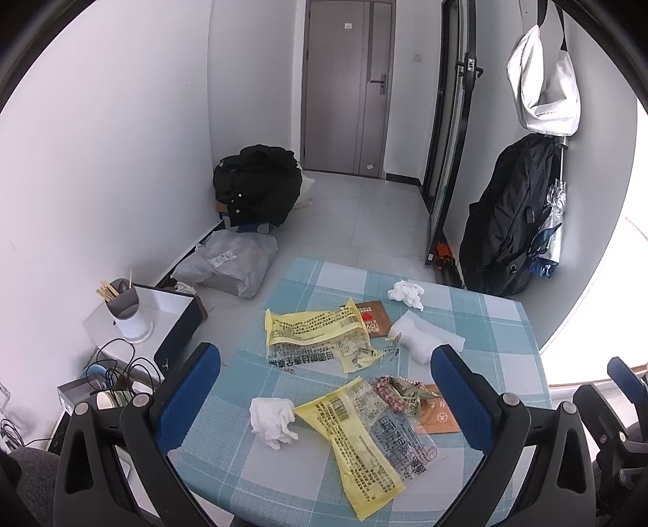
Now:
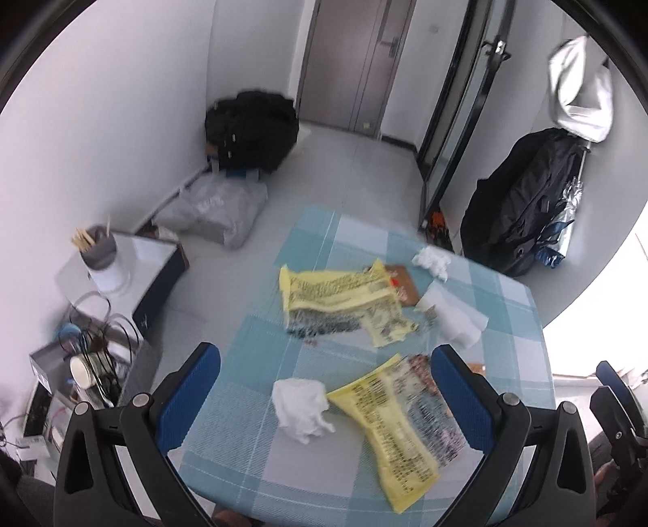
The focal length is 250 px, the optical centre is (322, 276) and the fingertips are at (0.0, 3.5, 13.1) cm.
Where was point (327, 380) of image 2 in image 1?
[296, 399]
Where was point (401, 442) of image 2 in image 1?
[363, 454]
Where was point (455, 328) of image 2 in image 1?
[424, 352]
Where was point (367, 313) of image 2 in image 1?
[336, 345]
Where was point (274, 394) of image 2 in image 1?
[251, 408]
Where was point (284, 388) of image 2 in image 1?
[259, 403]
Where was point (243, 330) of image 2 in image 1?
[234, 361]
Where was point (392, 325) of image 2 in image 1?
[360, 354]
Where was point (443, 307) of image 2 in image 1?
[412, 334]
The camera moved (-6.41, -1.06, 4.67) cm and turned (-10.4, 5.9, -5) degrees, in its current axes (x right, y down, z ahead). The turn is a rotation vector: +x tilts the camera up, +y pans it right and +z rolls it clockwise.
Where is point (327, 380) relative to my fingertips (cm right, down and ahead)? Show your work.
In image 1: (296, 399)
Lens distortion: small
With the camera's turn undone = (296, 399) rotated by (10.4, -5.9, 5) degrees = (264, 345)
Shift in x = 264 - 327 = -63 px
Pixels from centre = 264 - 322 = -58 px
Depth = (focal length × move right - pixels from centre × move ahead) / shift = (250 × (-6.41) - (-58) × 4.67) / (-63) = (-1602.5 - (-270.86)) / (-63) = -1331.64 / (-63) = 21.1 cm
Right of the camera ≈ 0.4 cm
Down from the camera ≈ 9.3 cm
Offset = (right, down, depth) - fingertips = (0.4, 9.3, 21.1) - (0.0, 3.5, 13.1) = (0.4, 5.8, 8.0) cm
Between the fingers? no
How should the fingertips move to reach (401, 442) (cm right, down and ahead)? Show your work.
In image 1: (363, 454)
Lens distortion: too large to triangulate
Depth ≈ 17.2 cm
Right of the camera ≈ 6.7 cm
Down from the camera ≈ 14.2 cm
Offset = (right, down, depth) - fingertips = (6.7, 14.2, 17.2) - (0.0, 3.5, 13.1) = (6.7, 10.7, 4.1) cm
Between the fingers? no
